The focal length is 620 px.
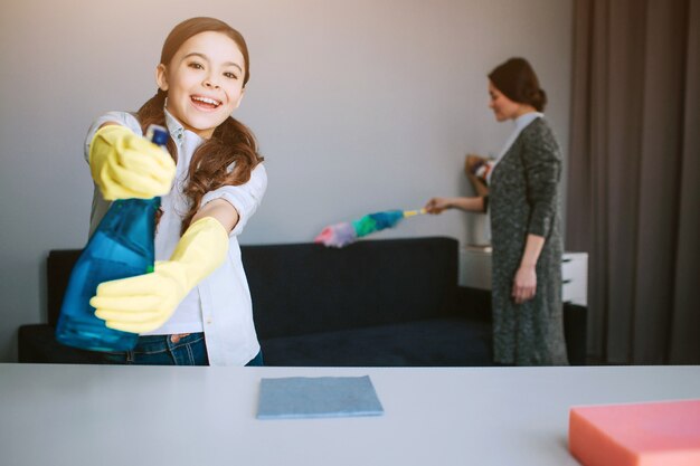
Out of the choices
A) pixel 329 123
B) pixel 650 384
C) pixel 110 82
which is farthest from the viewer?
pixel 329 123

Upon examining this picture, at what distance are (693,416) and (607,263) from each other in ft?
9.82

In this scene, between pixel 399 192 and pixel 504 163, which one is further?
pixel 399 192

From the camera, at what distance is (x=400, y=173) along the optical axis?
308 centimetres

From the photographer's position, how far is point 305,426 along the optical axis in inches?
31.2

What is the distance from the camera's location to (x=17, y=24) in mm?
2057

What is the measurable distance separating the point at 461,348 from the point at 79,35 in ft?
5.99

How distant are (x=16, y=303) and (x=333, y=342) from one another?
1132 millimetres

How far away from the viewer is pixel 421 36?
310cm

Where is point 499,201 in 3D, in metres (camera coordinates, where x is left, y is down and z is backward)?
(-0.55, -0.12, -2.29)

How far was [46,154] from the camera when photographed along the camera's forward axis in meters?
2.13

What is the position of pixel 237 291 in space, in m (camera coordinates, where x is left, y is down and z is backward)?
(0.21, 0.11, -1.18)

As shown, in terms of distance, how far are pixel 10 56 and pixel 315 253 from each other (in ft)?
4.26

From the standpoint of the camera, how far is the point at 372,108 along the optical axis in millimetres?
2943

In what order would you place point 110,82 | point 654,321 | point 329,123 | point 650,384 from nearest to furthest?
point 650,384 → point 110,82 → point 329,123 → point 654,321

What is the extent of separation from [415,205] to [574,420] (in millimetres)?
2457

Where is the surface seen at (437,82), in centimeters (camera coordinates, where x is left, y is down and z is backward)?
(-45, -77, -319)

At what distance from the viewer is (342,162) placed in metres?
2.86

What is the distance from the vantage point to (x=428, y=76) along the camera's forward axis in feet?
10.3

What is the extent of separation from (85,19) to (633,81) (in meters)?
2.76

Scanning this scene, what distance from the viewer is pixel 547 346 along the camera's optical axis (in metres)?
2.26

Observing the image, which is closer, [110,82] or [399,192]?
[110,82]
